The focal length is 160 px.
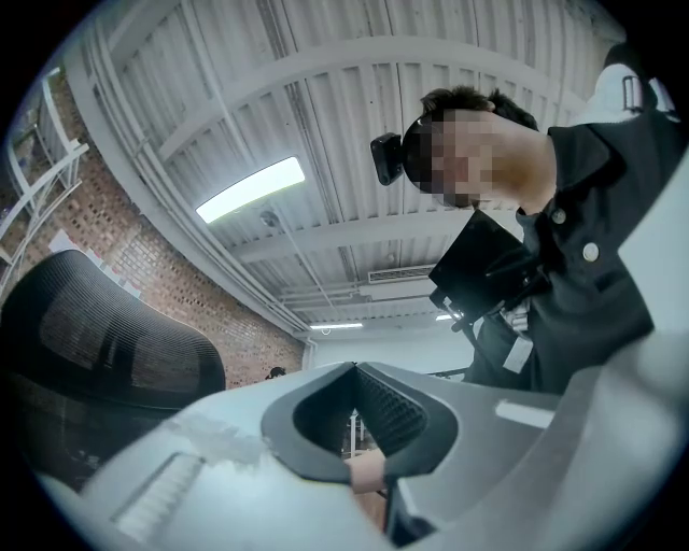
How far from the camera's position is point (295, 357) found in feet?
13.114

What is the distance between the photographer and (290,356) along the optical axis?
3777 mm

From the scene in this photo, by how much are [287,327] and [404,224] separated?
11.446 feet

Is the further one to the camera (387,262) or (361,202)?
(387,262)

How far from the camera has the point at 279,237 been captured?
209.0 cm

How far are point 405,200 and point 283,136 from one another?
4.734ft

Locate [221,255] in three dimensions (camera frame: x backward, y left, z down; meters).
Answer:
(-1.925, 1.759, -0.304)

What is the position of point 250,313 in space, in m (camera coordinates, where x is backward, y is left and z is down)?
(-2.779, 1.841, 0.693)

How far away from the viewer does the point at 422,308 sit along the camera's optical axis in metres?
3.516

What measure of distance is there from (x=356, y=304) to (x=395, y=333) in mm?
1402

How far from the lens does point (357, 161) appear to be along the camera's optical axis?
140.2 centimetres

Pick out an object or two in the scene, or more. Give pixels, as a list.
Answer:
- ceiling (322, 109)

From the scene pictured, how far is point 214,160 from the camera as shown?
1.257 meters

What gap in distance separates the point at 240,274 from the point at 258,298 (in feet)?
2.202

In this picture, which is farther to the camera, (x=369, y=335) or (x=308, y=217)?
(x=369, y=335)

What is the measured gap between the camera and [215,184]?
147.2 cm

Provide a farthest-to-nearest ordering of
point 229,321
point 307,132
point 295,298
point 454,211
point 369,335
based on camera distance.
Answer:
1. point 369,335
2. point 295,298
3. point 229,321
4. point 454,211
5. point 307,132

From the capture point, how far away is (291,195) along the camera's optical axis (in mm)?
1694
